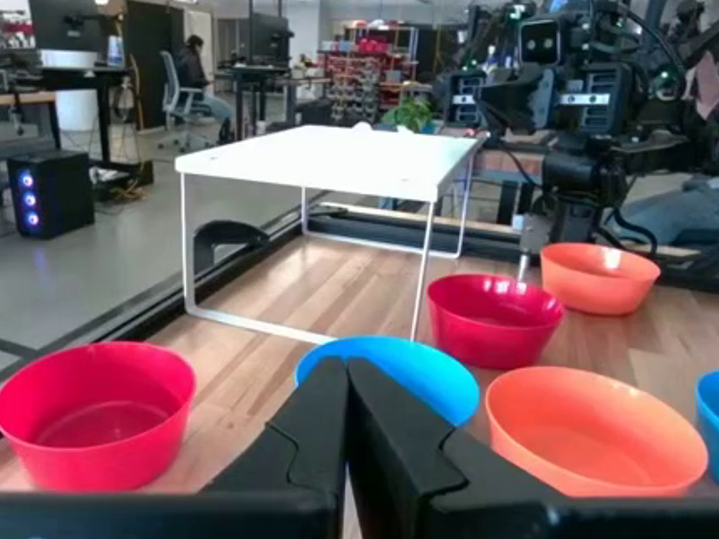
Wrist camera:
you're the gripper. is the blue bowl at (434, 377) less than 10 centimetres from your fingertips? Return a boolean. false
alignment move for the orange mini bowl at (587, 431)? 18.1 centimetres to the right; 15.5 centimetres down
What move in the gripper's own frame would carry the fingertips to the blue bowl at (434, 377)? 8.2 centimetres to the right; 12.9 centimetres down; 24.4 centimetres forward
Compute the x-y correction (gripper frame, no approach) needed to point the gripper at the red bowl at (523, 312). 19.7 centimetres to the right; 13.3 centimetres down
